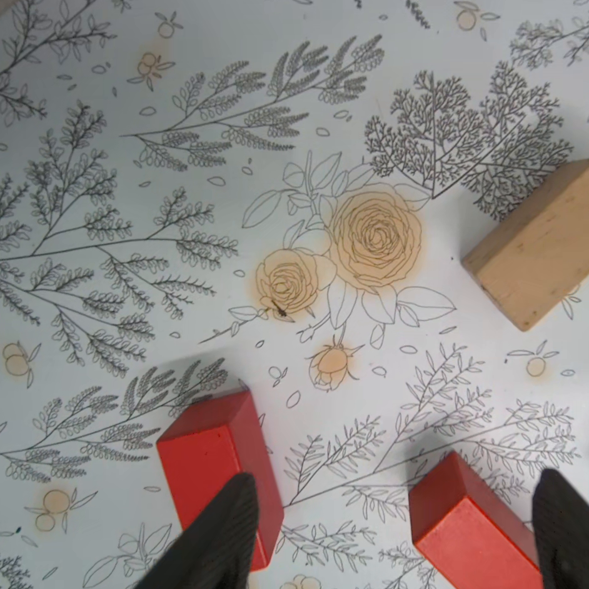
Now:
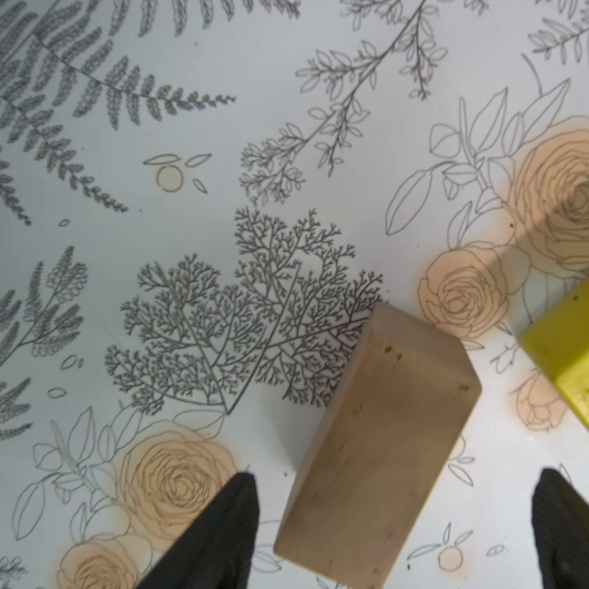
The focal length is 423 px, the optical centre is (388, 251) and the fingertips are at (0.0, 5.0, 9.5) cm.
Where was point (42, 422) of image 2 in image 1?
[302, 149]
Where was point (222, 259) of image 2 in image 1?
[475, 90]
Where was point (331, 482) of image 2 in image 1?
[533, 241]
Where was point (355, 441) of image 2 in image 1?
[552, 222]
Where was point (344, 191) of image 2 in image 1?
[573, 80]
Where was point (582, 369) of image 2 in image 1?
out of view
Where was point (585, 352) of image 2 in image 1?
out of view
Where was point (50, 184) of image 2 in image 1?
out of view
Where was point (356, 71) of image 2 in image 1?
out of view
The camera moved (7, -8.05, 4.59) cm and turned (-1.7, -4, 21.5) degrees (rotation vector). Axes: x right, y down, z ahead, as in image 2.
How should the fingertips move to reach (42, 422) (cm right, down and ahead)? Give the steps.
In image 1: (302, 149)
Lens distortion: small
Corrected for the turn = (302, 149) rotated by (1.7, 4, -21.5) degrees = (298, 170)
Parallax in x = 298 - 42 = 256 px
Pixels from centre = 298 - 388 = -90 px
Depth = (focal length * move right - pixels from centre * move ahead) / parallax = (423 * 7 - (-90) * 4.59) / 256 = (2961 - (-413.1)) / 256 = 3374.1 / 256 = 13.2 cm
Right of the camera: about -10.9 cm
Down from the camera: about 5.0 cm
Offset = (right, down, depth) - fingertips = (-10.9, 5.0, 13.2) - (0.0, 5.0, 9.5) = (-10.9, 0.0, 3.7) cm
Between the fingers? no
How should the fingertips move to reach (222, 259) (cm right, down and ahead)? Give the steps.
In image 1: (475, 90)
Lens distortion: small
Corrected for the turn = (475, 90) rotated by (1.7, 4, -21.5) degrees = (437, 47)
Parallax in x = 437 - 222 = 215 px
Pixels from centre = 437 - 388 = 49 px
Depth = (focal length * move right - pixels from centre * move ahead) / parallax = (423 * 7 - 49 * 4.59) / 215 = (2961 - 224.91) / 215 = 2736.09 / 215 = 12.7 cm
Right of the camera = (x - centre x) * depth / focal length = (222 - 388) * 12.7 / 423 = -5.0 cm
Down from the camera = (y - centre y) * depth / focal length = (259 - 251) * 12.7 / 423 = 0.2 cm
Offset = (right, down, depth) - fingertips = (-5.0, 0.2, 12.7) - (0.0, 5.0, 9.5) = (-5.0, -4.8, 3.2) cm
Between the fingers? no
